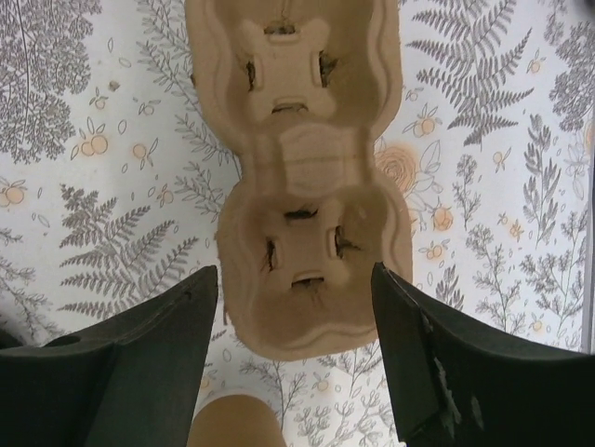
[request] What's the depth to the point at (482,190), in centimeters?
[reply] ~29.0 centimeters
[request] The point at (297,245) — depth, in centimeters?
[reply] ~22.9 centimeters
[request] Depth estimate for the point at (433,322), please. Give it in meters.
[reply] ~0.088 meters
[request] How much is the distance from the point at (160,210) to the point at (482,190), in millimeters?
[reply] ~245 millimeters
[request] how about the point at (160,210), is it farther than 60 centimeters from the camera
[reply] No
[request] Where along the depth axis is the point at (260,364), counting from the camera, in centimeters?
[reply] ~27.9 centimeters
